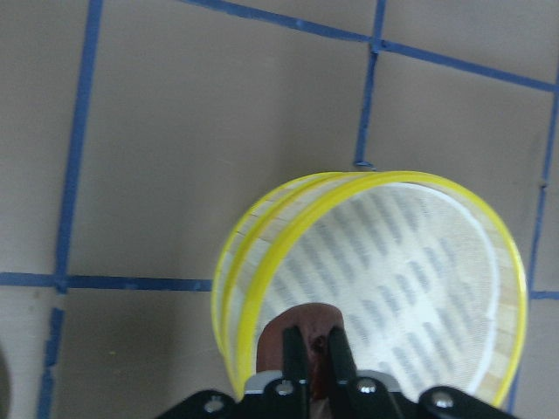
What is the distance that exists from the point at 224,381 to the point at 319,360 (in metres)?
0.245

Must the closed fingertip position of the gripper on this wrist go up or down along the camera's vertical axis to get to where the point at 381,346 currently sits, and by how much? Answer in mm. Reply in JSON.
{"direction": "down", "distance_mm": 45}

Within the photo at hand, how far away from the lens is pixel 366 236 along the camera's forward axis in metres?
0.296

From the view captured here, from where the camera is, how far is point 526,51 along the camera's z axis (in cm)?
44.6

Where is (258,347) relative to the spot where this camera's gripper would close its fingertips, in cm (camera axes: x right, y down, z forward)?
(-2.2, -0.1, 0.6)

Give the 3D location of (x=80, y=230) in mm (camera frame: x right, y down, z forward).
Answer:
(-157, 15, 317)

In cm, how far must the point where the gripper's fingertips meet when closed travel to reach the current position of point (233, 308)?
11.7

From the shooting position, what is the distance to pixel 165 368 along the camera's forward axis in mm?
343

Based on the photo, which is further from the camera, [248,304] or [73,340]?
[73,340]

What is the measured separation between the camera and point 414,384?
1.042 ft

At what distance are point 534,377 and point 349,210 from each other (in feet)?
1.217

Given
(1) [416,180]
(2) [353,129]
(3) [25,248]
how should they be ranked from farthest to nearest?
(2) [353,129] → (3) [25,248] → (1) [416,180]

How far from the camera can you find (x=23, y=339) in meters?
0.308

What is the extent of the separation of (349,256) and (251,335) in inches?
3.71

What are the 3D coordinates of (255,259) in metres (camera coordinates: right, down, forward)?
(-0.017, 0.032, 0.263)

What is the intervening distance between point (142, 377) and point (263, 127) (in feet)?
0.774

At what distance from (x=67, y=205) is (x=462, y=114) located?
1.260 ft

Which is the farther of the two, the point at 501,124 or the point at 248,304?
the point at 501,124

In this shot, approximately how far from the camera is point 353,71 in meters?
0.382

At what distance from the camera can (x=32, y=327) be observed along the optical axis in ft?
1.017

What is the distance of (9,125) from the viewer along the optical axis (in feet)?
0.977

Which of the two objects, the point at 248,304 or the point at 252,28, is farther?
the point at 252,28

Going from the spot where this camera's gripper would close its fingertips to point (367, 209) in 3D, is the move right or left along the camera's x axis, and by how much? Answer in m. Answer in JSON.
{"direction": "right", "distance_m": 0.049}

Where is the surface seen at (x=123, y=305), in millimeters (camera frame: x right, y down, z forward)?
(-129, 77, 330)

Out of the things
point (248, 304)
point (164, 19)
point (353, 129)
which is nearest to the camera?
point (248, 304)

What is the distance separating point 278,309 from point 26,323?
195mm

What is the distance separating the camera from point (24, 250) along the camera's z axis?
1.003 feet
